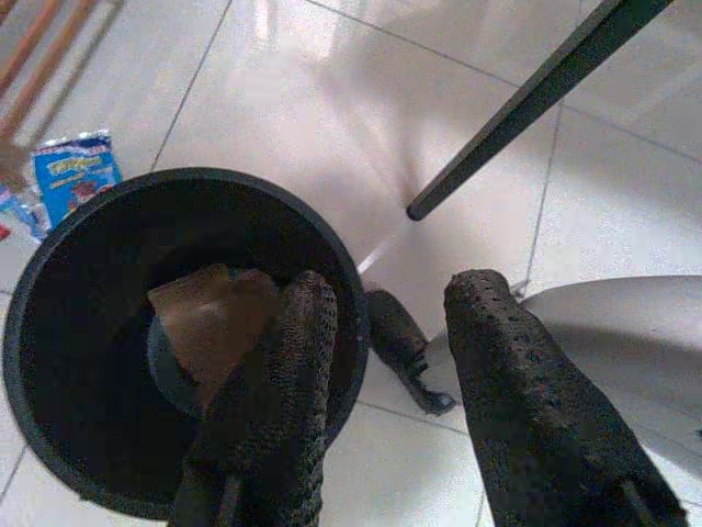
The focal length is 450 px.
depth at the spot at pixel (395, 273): 63.7 cm
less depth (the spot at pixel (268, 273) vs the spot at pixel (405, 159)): The spot at pixel (268, 273)
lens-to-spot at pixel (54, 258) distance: 33.5 cm
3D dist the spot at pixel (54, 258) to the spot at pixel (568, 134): 74.7 cm
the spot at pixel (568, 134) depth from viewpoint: 74.4 cm
